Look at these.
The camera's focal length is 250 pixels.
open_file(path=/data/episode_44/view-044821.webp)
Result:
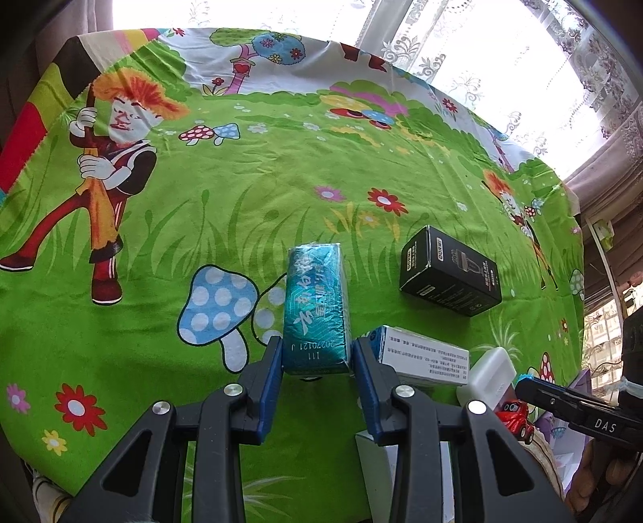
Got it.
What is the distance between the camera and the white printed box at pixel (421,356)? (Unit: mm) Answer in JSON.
{"answer_mm": 125}
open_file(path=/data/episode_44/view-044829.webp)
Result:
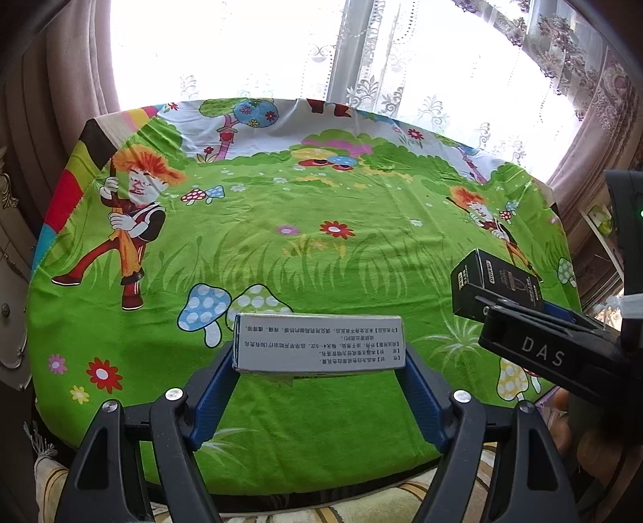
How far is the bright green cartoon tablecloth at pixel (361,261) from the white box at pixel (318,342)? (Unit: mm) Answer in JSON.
{"answer_mm": 187}
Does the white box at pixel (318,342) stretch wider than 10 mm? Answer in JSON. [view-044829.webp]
{"answer": true}
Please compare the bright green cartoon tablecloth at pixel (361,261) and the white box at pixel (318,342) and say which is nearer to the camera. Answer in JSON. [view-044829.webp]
{"answer": "white box"}
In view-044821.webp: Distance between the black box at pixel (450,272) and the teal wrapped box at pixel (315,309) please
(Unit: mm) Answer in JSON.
{"answer_mm": 104}
